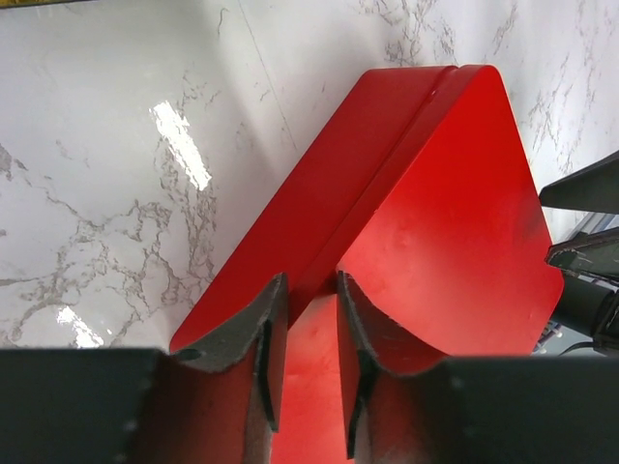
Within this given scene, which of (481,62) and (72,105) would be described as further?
(481,62)

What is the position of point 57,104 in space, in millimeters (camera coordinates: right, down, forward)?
(-94, -47, 137)

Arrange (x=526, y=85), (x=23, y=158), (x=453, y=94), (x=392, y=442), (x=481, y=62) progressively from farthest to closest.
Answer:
(x=526, y=85) > (x=481, y=62) > (x=453, y=94) > (x=23, y=158) > (x=392, y=442)

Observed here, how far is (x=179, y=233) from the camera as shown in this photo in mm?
178

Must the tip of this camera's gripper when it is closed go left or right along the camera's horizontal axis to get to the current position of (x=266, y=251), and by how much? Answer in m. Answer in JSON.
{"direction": "left", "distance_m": 0.021}

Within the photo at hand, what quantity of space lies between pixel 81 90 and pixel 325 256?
111mm

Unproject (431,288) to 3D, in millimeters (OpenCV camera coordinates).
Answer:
(58, 27, 189)

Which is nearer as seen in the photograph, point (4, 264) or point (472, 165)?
point (4, 264)

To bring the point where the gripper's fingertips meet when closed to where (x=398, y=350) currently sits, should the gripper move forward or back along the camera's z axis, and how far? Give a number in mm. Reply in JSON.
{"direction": "back", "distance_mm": 71}

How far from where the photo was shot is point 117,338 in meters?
0.175

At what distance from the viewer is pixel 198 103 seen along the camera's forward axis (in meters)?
0.166

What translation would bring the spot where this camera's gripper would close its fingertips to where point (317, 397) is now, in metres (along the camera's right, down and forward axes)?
(0.003, 0.053, 0.014)

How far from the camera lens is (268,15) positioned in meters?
0.173

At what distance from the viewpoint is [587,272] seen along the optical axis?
212mm

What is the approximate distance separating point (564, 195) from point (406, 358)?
0.239m

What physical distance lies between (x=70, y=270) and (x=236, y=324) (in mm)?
102

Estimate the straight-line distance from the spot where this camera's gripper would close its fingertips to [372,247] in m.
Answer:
0.029

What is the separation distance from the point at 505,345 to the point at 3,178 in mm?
296

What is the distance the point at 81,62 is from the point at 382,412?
15.3 centimetres

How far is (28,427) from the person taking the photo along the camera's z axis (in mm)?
30

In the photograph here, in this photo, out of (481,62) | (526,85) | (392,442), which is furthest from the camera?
(526,85)

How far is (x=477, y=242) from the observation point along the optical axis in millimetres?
203

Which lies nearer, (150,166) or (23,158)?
(23,158)

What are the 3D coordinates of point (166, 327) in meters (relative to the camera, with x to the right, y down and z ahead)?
(-0.074, 0.047, 0.188)

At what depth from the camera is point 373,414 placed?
0.224ft

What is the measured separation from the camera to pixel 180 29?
15.3 centimetres

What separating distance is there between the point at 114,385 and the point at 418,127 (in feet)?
0.510
